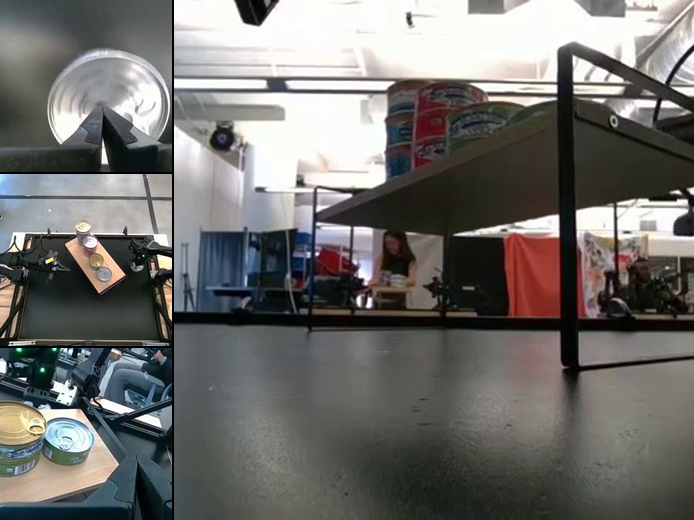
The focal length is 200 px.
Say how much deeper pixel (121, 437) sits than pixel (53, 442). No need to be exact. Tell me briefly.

The depth of pixel (121, 437) exceeds that of pixel (53, 442) by 14 inches.

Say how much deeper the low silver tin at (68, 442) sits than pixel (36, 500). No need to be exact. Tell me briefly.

The depth of the low silver tin at (68, 442) exceeds that of pixel (36, 500) by 2 inches.

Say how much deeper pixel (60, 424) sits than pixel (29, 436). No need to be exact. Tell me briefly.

The depth of pixel (60, 424) exceeds that of pixel (29, 436) by 3 inches.

